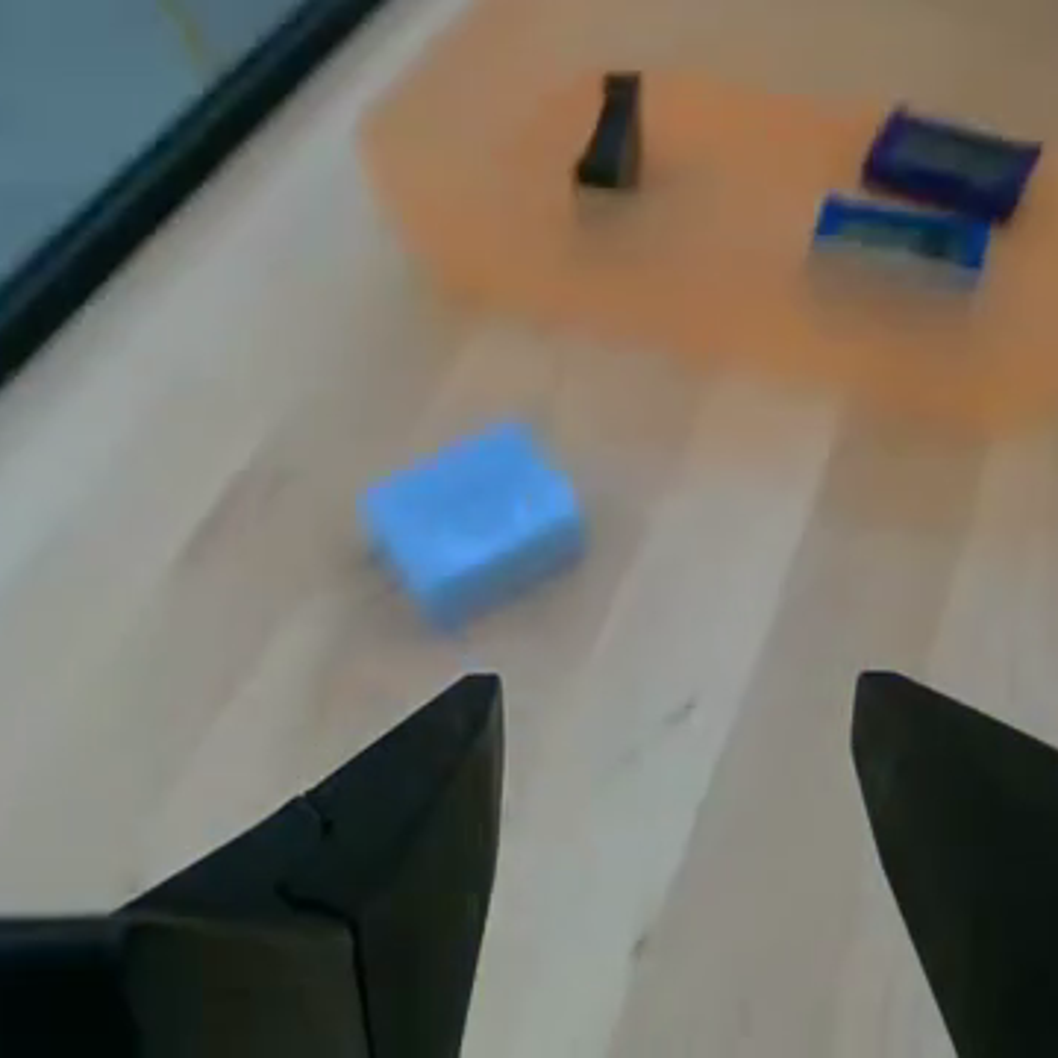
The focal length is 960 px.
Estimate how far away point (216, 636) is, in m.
0.300
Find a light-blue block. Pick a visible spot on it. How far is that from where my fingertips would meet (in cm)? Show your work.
Where the fingertips would meet: at (675, 704), depth ≈ 11.0 cm
Light-blue block: at (480, 521), depth ≈ 28.2 cm
Forward = object depth − fingertip depth = 28.2 − 11.0 = 17.2 cm
Right of the fingertips ≈ -4.2 cm
Down from the fingertips ≈ -2.4 cm
Distance = √(forward² + right² + down²) = √(17.2² + (-4.2)² + (-2.4)²) = 17.9 cm
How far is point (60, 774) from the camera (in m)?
0.279
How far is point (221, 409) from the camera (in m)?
0.350
